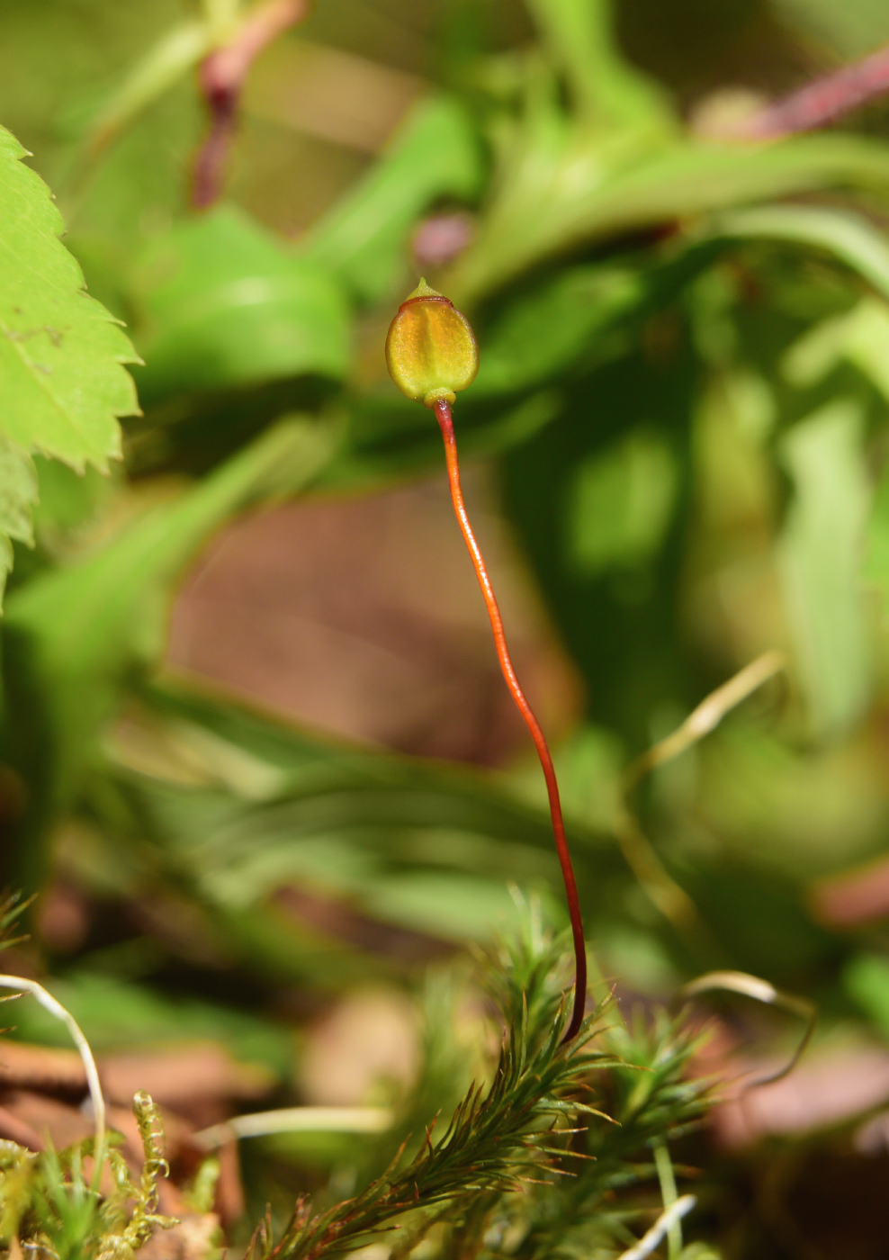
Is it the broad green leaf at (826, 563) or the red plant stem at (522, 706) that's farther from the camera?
The broad green leaf

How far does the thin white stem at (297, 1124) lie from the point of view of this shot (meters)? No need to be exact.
0.06 m

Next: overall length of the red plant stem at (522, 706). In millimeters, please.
22 mm

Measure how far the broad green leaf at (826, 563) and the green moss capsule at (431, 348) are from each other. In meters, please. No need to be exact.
0.04 m

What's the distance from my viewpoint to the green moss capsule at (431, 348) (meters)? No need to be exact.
0.04 m

